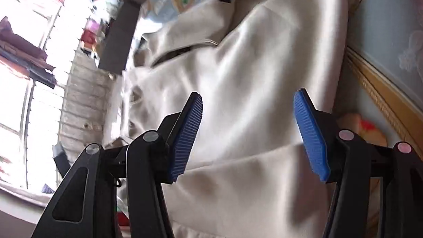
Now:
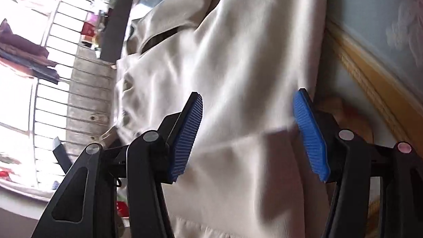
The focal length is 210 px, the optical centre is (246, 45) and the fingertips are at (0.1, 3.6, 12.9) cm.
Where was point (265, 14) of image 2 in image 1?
[290, 37]
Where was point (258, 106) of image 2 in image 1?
[285, 121]
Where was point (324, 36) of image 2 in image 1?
[344, 59]
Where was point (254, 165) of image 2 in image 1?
[284, 176]
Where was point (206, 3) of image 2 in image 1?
[226, 22]
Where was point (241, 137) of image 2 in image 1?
[269, 150]
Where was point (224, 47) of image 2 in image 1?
[249, 67]
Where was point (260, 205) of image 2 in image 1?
[288, 213]
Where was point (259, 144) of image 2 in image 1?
[289, 157]
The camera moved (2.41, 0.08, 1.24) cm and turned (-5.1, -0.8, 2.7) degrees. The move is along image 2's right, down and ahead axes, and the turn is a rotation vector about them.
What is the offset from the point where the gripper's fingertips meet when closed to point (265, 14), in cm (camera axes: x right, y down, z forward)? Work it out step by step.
Match in image 1: (290, 37)
Lens distortion: small
Without the rotation = (290, 37) rotated by (5.1, 0.8, -2.7) degrees = (293, 16)
Parallax in x = 293 - 265 = 28 px
Pixels from centre = 293 - 246 = 47 px
Depth = (focal length · move right - pixels from centre · move ahead) / parallax = (210 · 2.41 - 47 · 1.24) / 28 = (506.1 - 58.28) / 28 = 447.82 / 28 = 16.0 cm
Right of the camera = (x - centre x) · depth / focal length = (265 - 246) · 16.0 / 210 = 1.4 cm
Down from the camera = (y - centre y) · depth / focal length = (14 - 45) · 16.0 / 210 = -2.4 cm
From the fingertips = (right, down, depth) - fingertips = (1.4, -2.4, 16.0) - (0.1, 3.6, 12.9) = (1.3, -6.0, 3.1) cm
Would the fingertips close on that exact spot? no
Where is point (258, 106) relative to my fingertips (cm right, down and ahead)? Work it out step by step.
Match in image 1: (285, 121)
Lens distortion: too large to triangulate
Depth ≈ 13.9 cm
Right of the camera ≈ 0.8 cm
Down from the camera ≈ 4.2 cm
From the fingertips = (right, down, depth) - fingertips = (0.8, 4.2, 13.9) - (0.1, 3.6, 12.9) = (0.7, 0.6, 1.0) cm
Would the fingertips close on that exact spot? maybe
